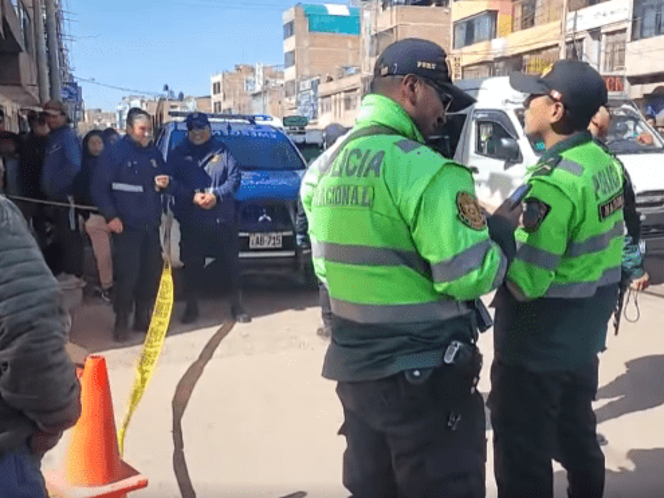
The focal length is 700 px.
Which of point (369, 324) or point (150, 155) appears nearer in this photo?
point (369, 324)

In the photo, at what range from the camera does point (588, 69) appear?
262 cm

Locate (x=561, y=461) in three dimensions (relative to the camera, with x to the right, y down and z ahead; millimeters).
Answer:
(921, 851, 2792)

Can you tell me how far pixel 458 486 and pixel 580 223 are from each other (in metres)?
1.04

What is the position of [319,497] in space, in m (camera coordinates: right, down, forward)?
(-0.06, 1.23, 3.48)

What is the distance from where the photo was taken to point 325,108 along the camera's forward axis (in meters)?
62.5

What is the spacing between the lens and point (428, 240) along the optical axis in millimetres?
1889

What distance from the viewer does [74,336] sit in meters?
6.10

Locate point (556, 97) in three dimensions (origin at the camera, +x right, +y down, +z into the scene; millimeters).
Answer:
(832, -563, 2583)

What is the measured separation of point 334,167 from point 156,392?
3.27 m

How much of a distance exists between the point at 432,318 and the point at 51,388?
1.01 metres

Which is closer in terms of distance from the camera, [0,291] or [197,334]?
[0,291]

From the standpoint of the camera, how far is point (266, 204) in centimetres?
709

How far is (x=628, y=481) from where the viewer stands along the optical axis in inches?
139

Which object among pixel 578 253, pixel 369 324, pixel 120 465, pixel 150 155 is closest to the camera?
pixel 369 324

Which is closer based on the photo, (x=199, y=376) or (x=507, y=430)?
(x=507, y=430)

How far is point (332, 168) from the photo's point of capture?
83.2 inches

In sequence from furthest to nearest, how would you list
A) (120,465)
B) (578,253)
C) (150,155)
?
(150,155) → (120,465) → (578,253)

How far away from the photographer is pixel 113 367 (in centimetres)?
540

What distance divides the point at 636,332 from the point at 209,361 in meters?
3.66

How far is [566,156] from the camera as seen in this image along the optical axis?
253cm

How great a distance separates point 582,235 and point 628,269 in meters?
1.09

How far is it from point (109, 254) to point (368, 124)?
4962 mm
